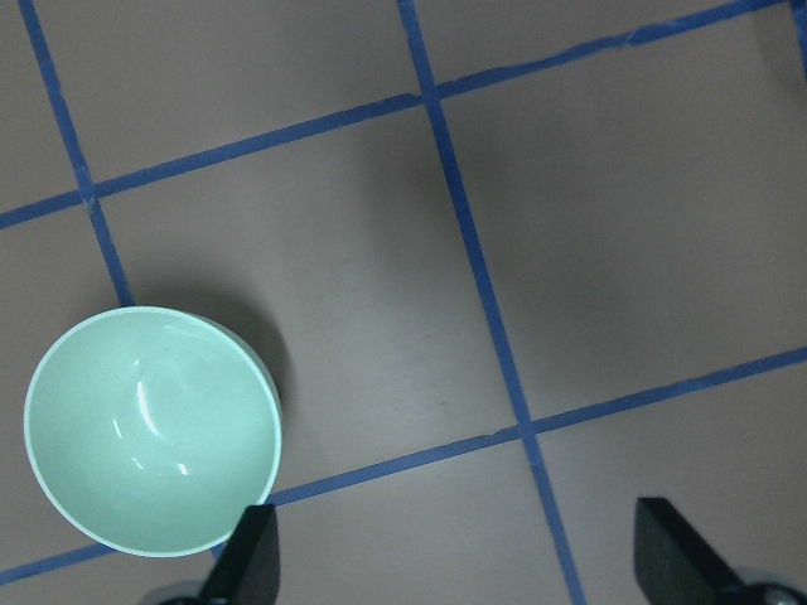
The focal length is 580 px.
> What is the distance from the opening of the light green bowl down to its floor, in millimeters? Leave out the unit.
57
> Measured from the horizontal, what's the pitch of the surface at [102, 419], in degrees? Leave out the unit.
55
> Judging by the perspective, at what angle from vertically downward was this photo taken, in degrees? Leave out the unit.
6
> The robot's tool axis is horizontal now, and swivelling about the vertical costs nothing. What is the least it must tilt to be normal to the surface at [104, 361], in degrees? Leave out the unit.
28
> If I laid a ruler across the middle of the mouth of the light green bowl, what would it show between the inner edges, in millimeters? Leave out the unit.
140
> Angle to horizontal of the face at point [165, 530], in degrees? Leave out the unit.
70
